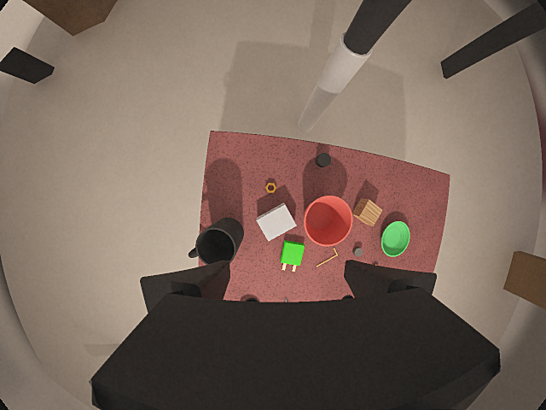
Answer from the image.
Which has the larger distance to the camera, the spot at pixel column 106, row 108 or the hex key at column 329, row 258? spot at pixel column 106, row 108
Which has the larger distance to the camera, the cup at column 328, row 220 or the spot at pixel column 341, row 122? spot at pixel column 341, row 122
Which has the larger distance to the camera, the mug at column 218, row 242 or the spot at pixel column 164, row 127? spot at pixel column 164, row 127
